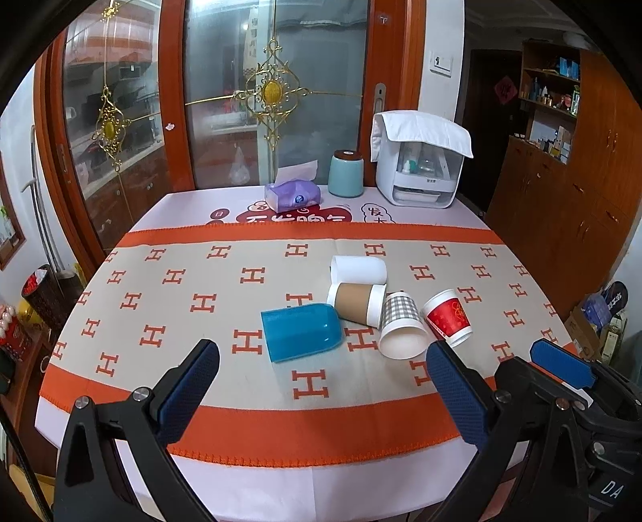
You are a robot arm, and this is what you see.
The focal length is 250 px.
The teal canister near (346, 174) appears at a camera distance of 687 millimetres.
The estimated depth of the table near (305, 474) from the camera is 212 millimetres.
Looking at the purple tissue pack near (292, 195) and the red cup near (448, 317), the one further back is the purple tissue pack.
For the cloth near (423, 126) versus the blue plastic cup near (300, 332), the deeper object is the cloth.
